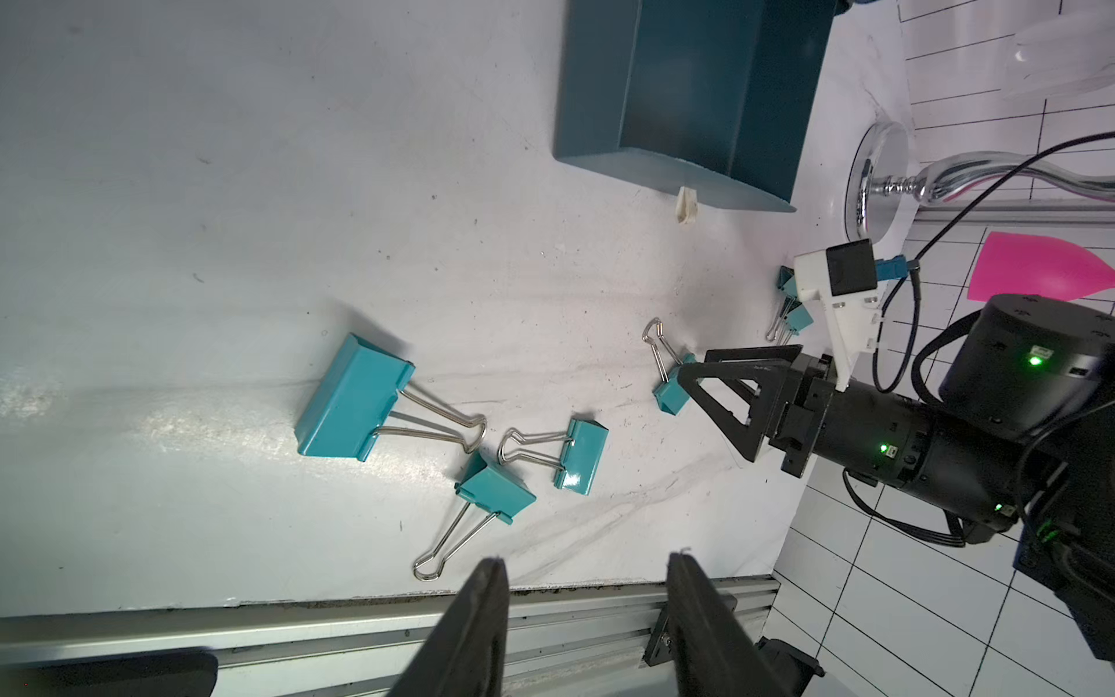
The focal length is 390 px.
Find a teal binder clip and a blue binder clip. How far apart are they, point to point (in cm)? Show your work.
Teal binder clip: at (489, 489), depth ≈ 25.1 cm
Blue binder clip: at (582, 439), depth ≈ 29.9 cm
Offset across the image ≈ 6.4 cm
Depth offset = 29.9 - 25.1 = 4.8 cm
Total distance = sqrt(offset across the image^2 + depth offset^2) = sqrt(6.4^2 + 4.8^2) = 8.0 cm
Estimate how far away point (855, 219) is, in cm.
52.8
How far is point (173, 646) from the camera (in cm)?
17.7
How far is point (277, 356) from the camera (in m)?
0.175
